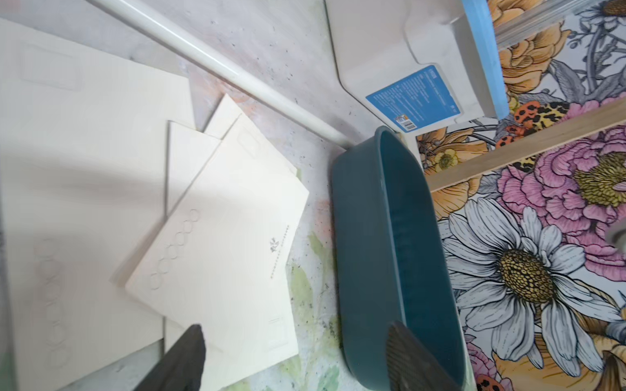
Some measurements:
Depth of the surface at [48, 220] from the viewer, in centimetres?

About 11.2 centimetres.

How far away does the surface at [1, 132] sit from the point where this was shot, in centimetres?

About 10.6 centimetres.

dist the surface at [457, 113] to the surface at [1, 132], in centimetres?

The distance is about 57.1 centimetres.

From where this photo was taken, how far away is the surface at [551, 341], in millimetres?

It's roughly 573 millimetres from the lens.

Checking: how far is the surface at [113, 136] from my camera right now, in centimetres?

14.0 centimetres or so.

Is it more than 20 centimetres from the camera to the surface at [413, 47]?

Yes

